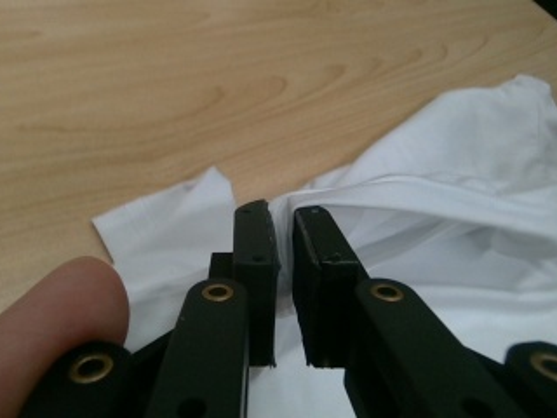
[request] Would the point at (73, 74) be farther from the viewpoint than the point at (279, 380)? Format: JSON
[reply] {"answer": true}
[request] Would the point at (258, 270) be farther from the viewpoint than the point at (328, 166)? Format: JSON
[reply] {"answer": false}
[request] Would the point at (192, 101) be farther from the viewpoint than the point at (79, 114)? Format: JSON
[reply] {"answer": true}
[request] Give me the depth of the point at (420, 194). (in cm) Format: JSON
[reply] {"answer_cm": 19.3}
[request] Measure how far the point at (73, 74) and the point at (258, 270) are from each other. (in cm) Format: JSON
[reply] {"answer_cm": 15.4}
